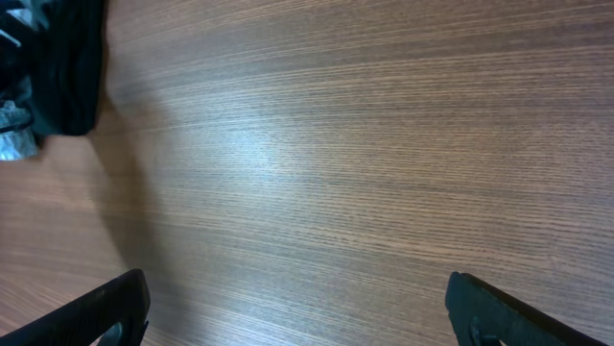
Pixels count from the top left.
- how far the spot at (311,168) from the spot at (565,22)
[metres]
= 0.202
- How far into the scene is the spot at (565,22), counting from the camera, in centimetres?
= 20.1
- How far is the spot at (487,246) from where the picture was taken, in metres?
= 0.217
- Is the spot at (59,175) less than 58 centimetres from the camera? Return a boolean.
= true
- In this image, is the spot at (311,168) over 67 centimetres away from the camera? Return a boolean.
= false
